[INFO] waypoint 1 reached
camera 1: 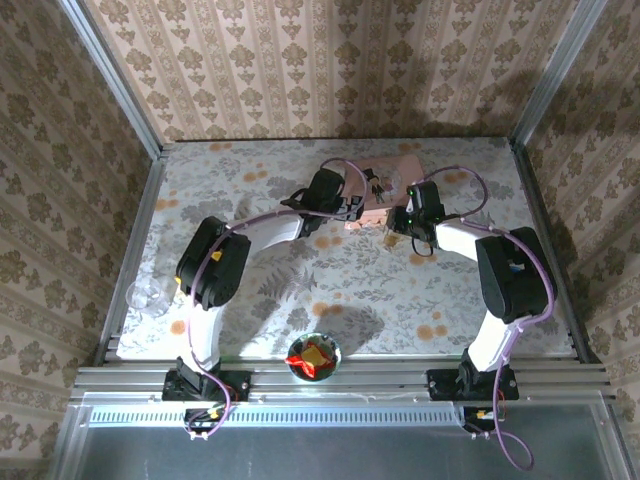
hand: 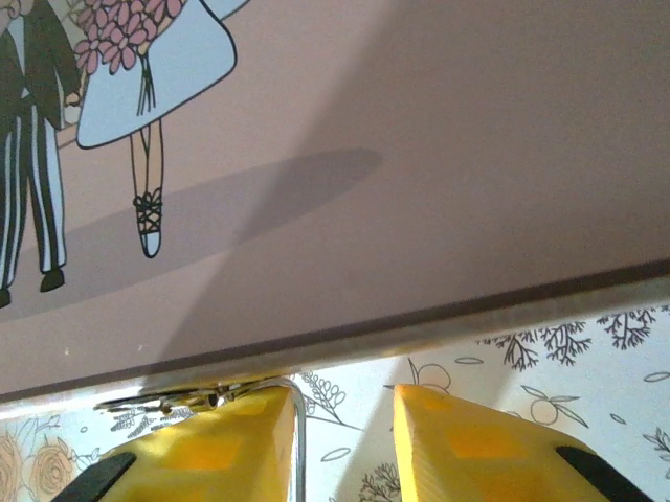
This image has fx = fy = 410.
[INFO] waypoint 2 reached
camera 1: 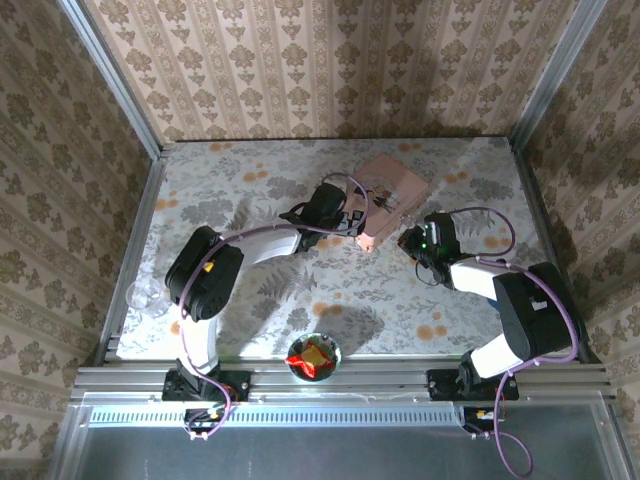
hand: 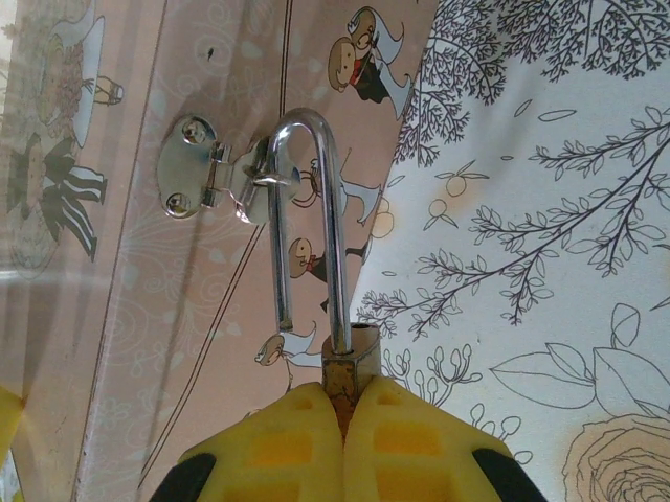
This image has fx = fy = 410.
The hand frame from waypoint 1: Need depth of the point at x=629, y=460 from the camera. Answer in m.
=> About 0.102 m from the camera.
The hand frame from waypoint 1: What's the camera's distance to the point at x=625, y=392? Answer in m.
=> Around 0.104 m.
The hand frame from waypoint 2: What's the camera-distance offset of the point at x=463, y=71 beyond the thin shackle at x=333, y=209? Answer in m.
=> Around 0.039 m deeper.
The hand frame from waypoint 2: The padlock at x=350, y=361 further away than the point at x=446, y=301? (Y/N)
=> N
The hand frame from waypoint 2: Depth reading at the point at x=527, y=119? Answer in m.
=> About 0.115 m from the camera.
